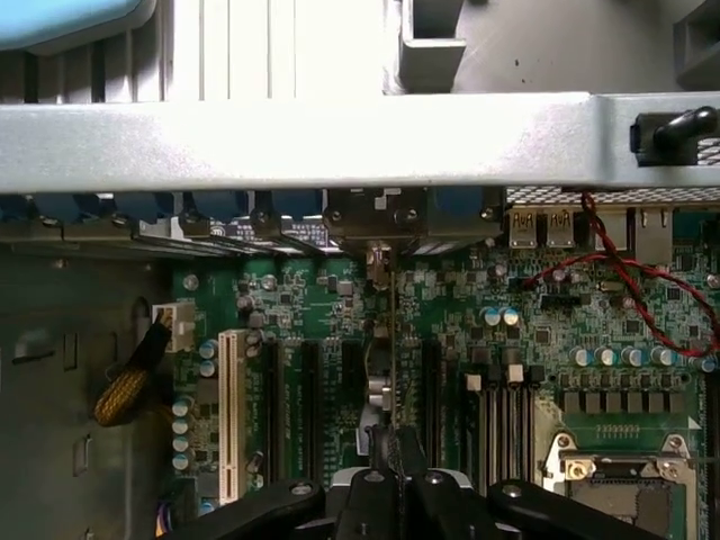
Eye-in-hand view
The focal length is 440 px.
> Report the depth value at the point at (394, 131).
8.0 cm
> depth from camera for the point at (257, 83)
25.1 cm
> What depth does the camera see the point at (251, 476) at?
23.1 cm
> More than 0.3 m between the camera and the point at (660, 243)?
no
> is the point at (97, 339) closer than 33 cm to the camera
yes
